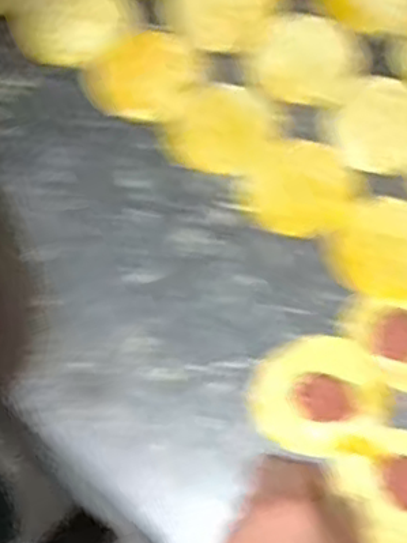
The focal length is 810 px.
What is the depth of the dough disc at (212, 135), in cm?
62.5
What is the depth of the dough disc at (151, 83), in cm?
64.4
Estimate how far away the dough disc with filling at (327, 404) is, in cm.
54.8
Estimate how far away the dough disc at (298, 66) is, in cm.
64.1
